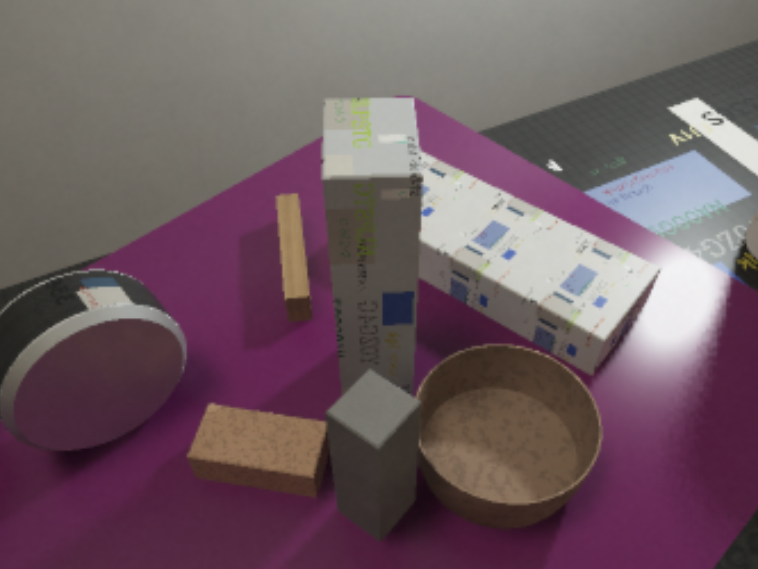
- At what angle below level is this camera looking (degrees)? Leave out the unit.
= 47
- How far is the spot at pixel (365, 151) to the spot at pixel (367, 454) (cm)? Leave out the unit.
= 11
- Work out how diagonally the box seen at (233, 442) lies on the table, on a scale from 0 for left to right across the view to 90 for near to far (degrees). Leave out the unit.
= 11
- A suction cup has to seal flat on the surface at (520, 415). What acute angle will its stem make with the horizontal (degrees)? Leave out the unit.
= 90
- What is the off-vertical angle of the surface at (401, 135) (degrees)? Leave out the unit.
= 90
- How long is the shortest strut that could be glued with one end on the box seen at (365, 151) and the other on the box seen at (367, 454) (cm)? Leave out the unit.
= 3
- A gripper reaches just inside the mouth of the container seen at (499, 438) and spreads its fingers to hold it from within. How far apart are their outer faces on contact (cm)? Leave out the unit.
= 8
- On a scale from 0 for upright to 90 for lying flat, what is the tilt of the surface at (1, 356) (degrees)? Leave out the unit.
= 47
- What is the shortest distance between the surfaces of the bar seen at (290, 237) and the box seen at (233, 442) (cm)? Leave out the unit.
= 7
